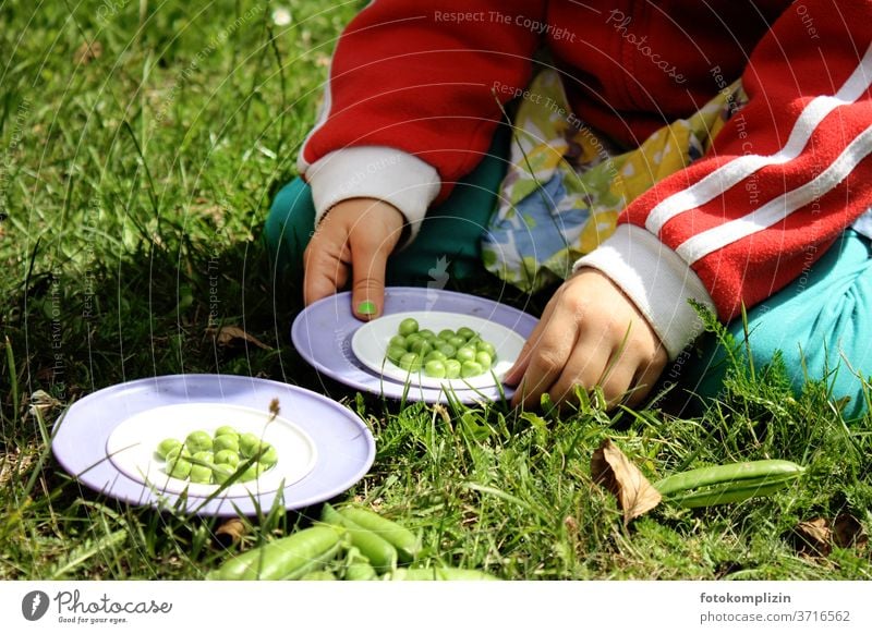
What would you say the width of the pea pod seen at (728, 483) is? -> 1.7 cm
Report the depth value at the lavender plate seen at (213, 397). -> 79.7 cm
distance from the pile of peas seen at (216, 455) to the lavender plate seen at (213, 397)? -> 7.0 cm
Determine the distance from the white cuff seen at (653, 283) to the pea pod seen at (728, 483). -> 11.5 cm
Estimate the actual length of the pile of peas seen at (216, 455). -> 5.5 cm
